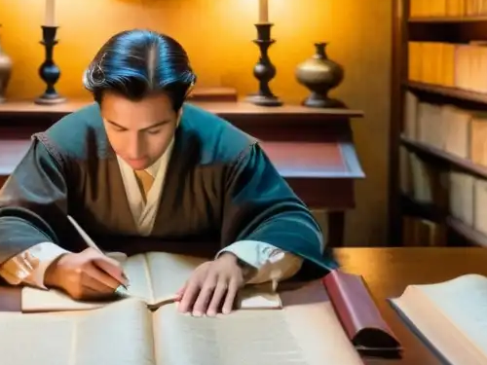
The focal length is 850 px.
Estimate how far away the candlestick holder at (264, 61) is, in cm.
323.4
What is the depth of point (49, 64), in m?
3.19
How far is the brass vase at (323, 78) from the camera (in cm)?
323.0
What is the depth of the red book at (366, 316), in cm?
118.8
